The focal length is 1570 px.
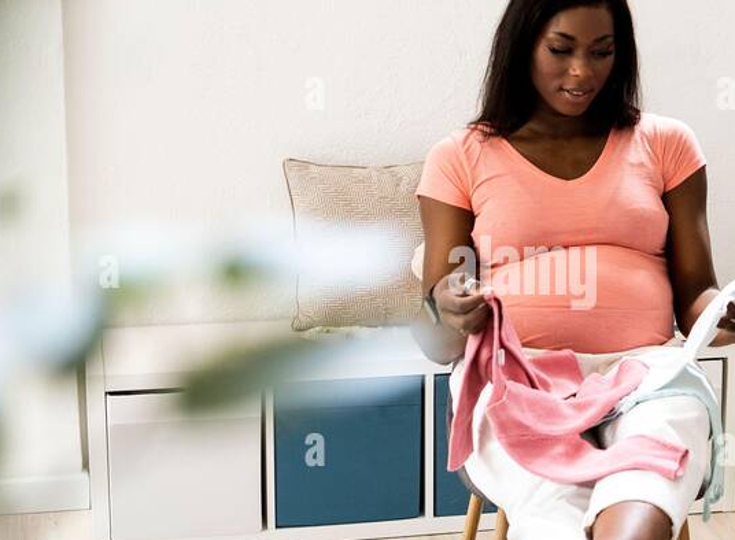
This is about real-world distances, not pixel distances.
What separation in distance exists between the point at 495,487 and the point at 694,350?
1.47ft

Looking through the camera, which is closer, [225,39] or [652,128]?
[652,128]

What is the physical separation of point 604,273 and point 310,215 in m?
0.99

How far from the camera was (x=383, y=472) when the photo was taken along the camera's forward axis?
2.82m

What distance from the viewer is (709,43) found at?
3.09 metres

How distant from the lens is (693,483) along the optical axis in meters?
2.00

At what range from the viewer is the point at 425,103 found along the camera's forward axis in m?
3.06

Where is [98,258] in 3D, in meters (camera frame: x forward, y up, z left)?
(0.28, 0.00, 0.05)

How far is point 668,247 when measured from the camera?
2.17 m

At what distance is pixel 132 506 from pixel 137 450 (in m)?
2.49

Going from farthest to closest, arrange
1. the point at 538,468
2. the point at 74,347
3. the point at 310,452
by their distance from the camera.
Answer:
the point at 310,452 > the point at 538,468 > the point at 74,347

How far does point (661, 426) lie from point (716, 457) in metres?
0.11

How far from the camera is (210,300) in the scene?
253 mm

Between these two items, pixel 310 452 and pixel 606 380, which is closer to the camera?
pixel 606 380

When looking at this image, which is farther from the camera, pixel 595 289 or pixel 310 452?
pixel 310 452

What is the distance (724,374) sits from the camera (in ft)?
9.41

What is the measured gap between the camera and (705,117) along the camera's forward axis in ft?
10.3

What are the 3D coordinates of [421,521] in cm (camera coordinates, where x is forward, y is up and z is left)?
(285, -46, -10)

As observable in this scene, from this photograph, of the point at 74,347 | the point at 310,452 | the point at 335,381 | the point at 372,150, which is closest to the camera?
the point at 74,347

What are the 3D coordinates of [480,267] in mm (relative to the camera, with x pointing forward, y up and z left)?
(2087, 3, -151)

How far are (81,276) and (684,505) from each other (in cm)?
177

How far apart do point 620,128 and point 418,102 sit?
37.6 inches

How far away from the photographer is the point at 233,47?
2935mm
